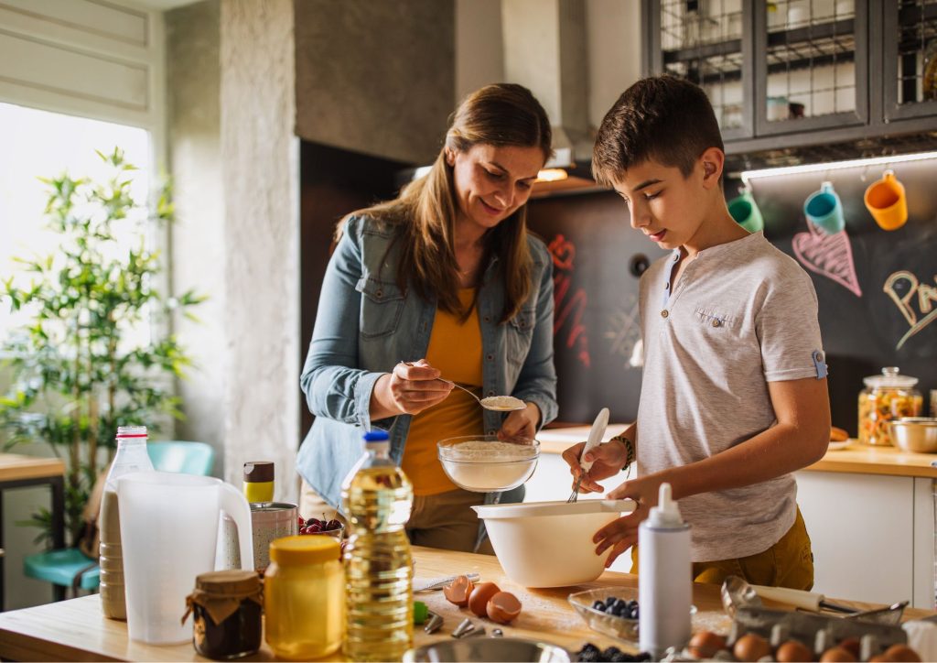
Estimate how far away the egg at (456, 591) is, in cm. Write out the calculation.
Edge pixels: (459, 575), (459, 608)
True span ≈ 4.4 cm
Span in pixels = 608 − 575 = 33 px
Focal length ≈ 870 px
Depth = focal length × true span / span in pixels = 870 × 4.4 / 33 = 116.0 cm
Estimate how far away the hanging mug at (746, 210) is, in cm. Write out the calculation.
Edge pixels: (739, 190), (763, 230)
True span ≈ 16.6 cm
Span in pixels = √((763 − 739)² + (230 − 190)²) = 47 px
Depth = focal length × true span / span in pixels = 870 × 16.6 / 47 = 307.3 cm
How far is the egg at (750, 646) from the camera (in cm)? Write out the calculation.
Edge pixels: (732, 648), (771, 648)
True span ≈ 3.9 cm
Span in pixels = 771 − 732 = 39 px
Depth = focal length × true span / span in pixels = 870 × 3.9 / 39 = 87.0 cm
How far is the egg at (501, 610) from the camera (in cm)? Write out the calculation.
Edge pixels: (485, 607), (521, 607)
True span ≈ 4.6 cm
Span in pixels = 521 − 485 = 36 px
Depth = focal length × true span / span in pixels = 870 × 4.6 / 36 = 111.2 cm
